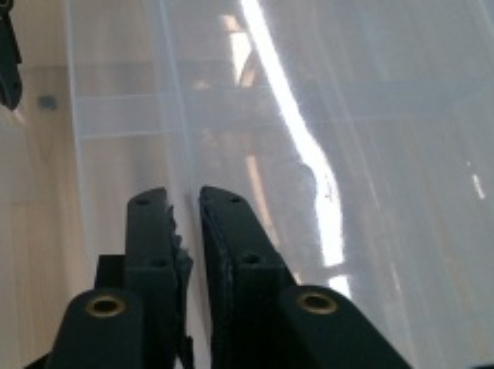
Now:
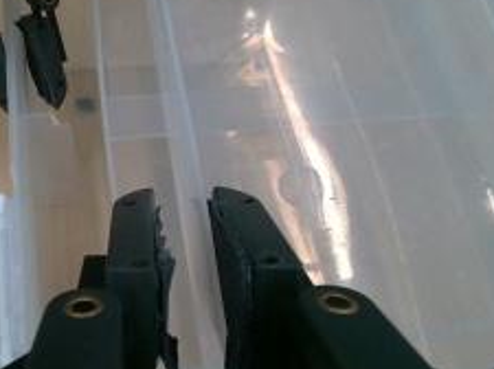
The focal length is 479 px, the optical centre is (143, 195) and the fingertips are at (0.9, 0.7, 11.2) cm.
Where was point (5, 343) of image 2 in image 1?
out of view
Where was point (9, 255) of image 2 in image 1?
out of view
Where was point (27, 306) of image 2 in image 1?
out of view
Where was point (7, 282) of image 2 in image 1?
out of view
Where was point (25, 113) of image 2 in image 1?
out of view
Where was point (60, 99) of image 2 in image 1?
[15, 101]
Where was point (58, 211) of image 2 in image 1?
[18, 210]
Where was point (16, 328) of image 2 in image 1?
out of view
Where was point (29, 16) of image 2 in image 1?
out of view
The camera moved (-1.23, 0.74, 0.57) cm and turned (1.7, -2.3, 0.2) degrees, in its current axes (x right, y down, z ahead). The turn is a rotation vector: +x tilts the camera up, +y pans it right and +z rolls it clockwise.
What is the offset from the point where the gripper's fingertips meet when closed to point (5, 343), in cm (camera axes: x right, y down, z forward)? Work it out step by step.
In image 1: out of view, so can't triangulate
Depth ~ 16.0 cm
Right of the camera = (x - centre x) * depth / focal length = (5 - 143) * 16.0 / 479 = -4.6 cm
Down from the camera = (y - centre y) * depth / focal length = (343 - 195) * 16.0 / 479 = 4.9 cm
Offset = (right, down, depth) - fingertips = (-4.6, 4.9, 16.0) - (0.9, 0.7, 11.2) = (-5.5, 4.2, 4.8) cm
Between the fingers? no
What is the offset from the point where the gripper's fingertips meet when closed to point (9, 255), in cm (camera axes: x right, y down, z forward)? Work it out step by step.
In image 1: out of view, so can't triangulate
Depth ~ 16.9 cm
Right of the camera = (x - centre x) * depth / focal length = (9 - 143) * 16.9 / 479 = -4.7 cm
Down from the camera = (y - centre y) * depth / focal length = (255 - 195) * 16.9 / 479 = 2.1 cm
Offset = (right, down, depth) - fingertips = (-4.7, 2.1, 16.9) - (0.9, 0.7, 11.2) = (-5.6, 1.4, 5.7) cm
Between the fingers? no
